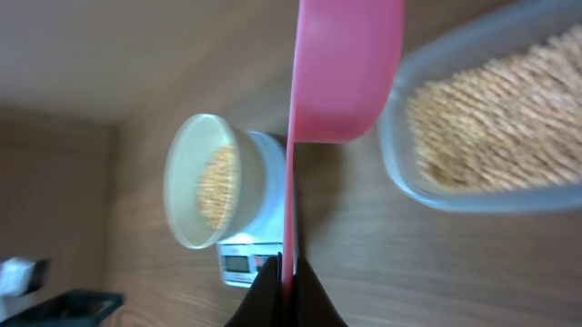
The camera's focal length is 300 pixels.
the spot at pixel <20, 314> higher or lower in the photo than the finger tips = lower
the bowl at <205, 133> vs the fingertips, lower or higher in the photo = higher
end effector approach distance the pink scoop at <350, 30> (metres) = 0.02
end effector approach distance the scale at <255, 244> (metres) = 0.25
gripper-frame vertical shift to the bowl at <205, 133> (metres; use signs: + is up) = -0.06
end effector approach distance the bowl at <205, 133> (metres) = 0.32
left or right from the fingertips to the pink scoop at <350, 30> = right
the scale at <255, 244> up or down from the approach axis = down
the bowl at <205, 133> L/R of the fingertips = left
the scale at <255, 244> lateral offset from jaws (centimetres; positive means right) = -5
